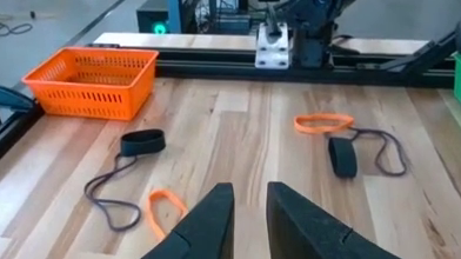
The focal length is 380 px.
Q1. Could you tell me whether the orange basket would fit into a gap 360 millimeters wide? Return a boolean.
A1. true

Q2. What depth does the camera see the orange basket at?
A2. 578 millimeters

